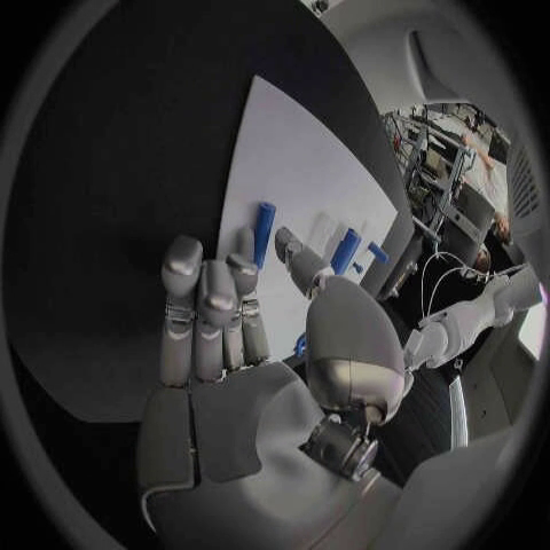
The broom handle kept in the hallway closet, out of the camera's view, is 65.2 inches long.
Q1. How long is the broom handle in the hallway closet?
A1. The broom handle is 65.2 inches long.

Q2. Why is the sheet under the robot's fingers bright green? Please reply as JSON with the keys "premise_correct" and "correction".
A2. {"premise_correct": false, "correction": "The sheet is white or pale grey, not bright green."}

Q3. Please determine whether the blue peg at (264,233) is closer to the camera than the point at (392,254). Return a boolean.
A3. True

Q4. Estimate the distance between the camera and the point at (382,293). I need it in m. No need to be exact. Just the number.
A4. 1.17

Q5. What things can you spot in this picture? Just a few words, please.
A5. Robot hand, blue pieces, pale sheet, dark tabletop, white cables

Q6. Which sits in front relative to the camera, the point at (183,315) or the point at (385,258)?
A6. point at (183,315)

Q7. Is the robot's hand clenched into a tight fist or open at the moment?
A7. The hand is open, with its fingers extended and the thumb held apart from them.

